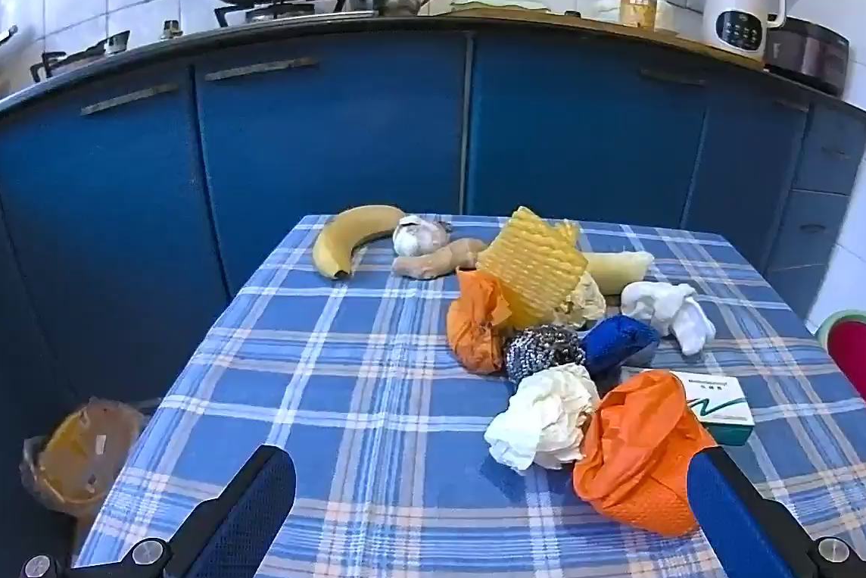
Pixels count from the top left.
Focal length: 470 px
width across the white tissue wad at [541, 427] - 60 millimetres
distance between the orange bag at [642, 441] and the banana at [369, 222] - 372 millimetres
